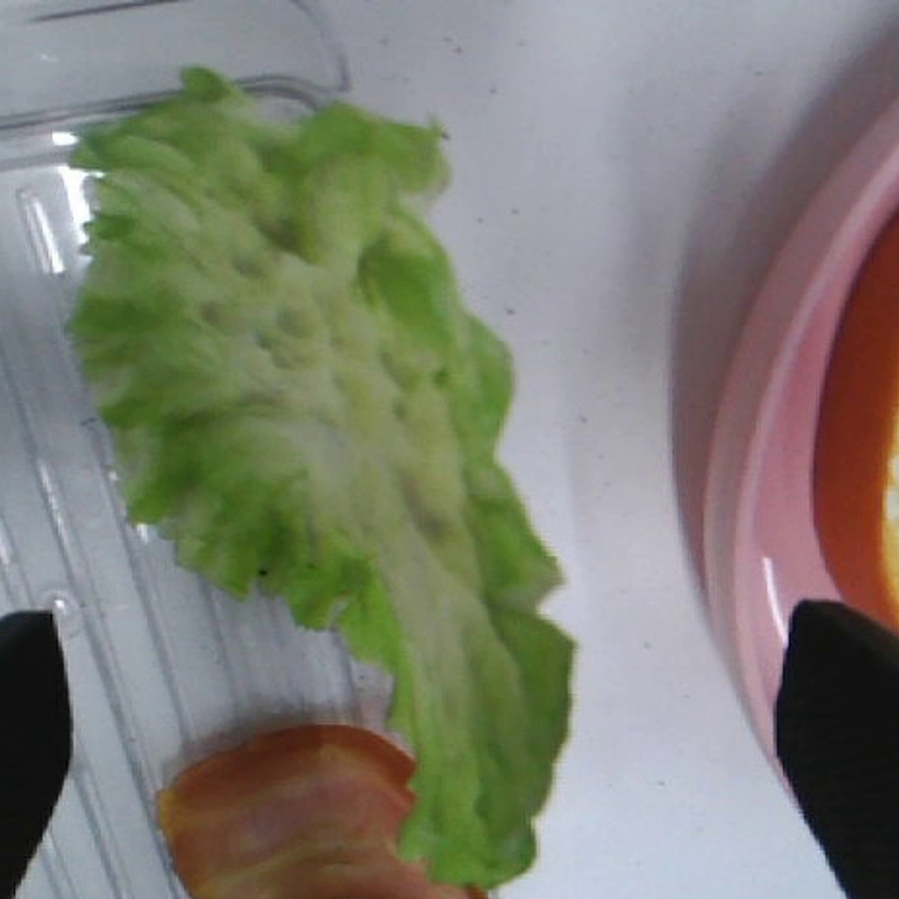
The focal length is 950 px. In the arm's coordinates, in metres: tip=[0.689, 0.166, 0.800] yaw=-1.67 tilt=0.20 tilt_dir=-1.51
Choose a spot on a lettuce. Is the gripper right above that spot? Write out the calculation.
Lettuce: at (320, 502)
Spot straight below the gripper: (422, 673)
Gap right in the picture ~ -0.007 m
Gap up in the picture ~ 0.003 m
Picture right, in the arm's axes = (cos(yaw), sin(yaw)) = (cos(-1.67), sin(-1.67)) = (-0.099, -0.995)
Picture up, in the arm's axes = (-sin(yaw), cos(yaw)) = (0.995, -0.099)
Move = gap right * picture right + gap up * picture up = -0.007 * (-0.099, -0.995) + 0.003 * (0.995, -0.099) = (0.004, 0.007) m
New position = tip + move = (0.689, 0.166) + (0.004, 0.007) = (0.693, 0.173) m
Length of the move = sqrt(0.004**2 + 0.007**2) = 0.008 m
Lined up (within 0.02 m)? 0.008 < 0.02, so yes
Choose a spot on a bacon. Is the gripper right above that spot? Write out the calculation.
Bacon: at (301, 843)
Spot straight below the gripper: (422, 673)
Gap right in the picture ~ -0.011 m
Gap up in the picture ~ -0.079 m
Picture right, in the arm's axes = (cos(yaw), sin(yaw)) = (cos(-1.67), sin(-1.67)) = (-0.099, -0.995)
Picture up, in the arm's axes = (-sin(yaw), cos(yaw)) = (0.995, -0.099)
Move = gap right * picture right + gap up * picture up = -0.011 * (-0.099, -0.995) + (-0.079) * (0.995, -0.099) = (-0.078, 0.019) m
New position = tip + move = (0.689, 0.166) + (-0.078, 0.019) = (0.611, 0.185) m
Length of the move = sqrt((-0.078)**2 + 0.019**2) = 0.080 m
Lined up (within 0.02 m)? 0.080 >= 0.02, so no
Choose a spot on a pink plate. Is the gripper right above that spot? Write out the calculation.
Pink plate: at (758, 562)
Spot straight below the gripper: (422, 673)
Gap right in the picture ~ 0.079 m
Gap up in the picture ~ -0.016 m (measured in the arm's xy plane; from this camera angle, the point appears above the landing spot)
Picture right, in the arm's axes = (cos(yaw), sin(yaw)) = (cos(-1.67), sin(-1.67)) = (-0.099, -0.995)
Picture up, in the arm's axes = (-sin(yaw), cos(yaw)) = (0.995, -0.099)
Move = gap right * picture right + gap up * picture up = 0.079 * (-0.099, -0.995) + (-0.016) * (0.995, -0.099) = (-0.024, -0.077) m
New position = tip + move = (0.689, 0.166) + (-0.024, -0.077) = (0.665, 0.089) m
Length of the move = sqrt((-0.024)**2 + (-0.077)**2) = 0.081 m
Lined up (within 0.02 m)? 0.081 >= 0.02, so no
